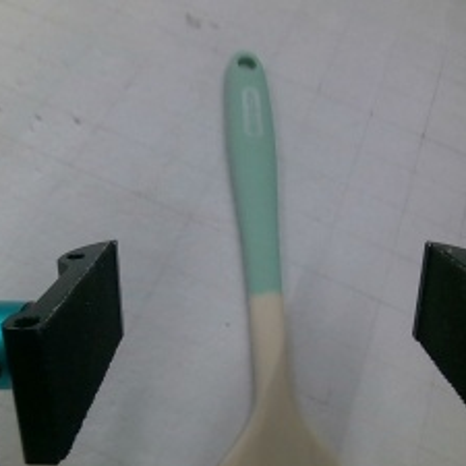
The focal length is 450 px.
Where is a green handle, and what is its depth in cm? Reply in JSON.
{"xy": [249, 108], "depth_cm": 18.2}
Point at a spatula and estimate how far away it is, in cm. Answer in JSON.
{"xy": [278, 462], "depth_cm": 12.9}
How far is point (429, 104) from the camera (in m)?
0.198
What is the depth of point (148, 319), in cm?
14.3
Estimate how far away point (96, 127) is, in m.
0.171
